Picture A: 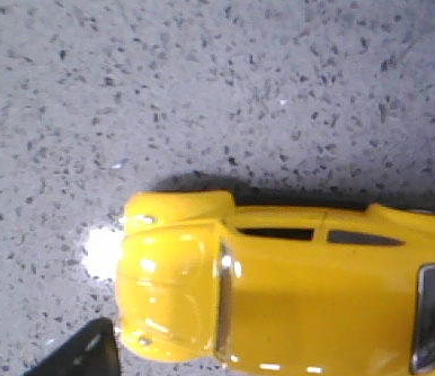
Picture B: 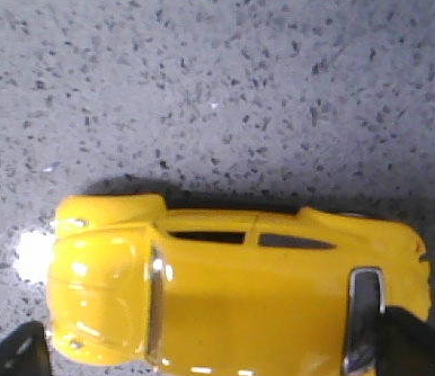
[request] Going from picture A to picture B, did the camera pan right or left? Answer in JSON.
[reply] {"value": "right"}
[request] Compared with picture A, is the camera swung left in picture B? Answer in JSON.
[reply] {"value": "no"}
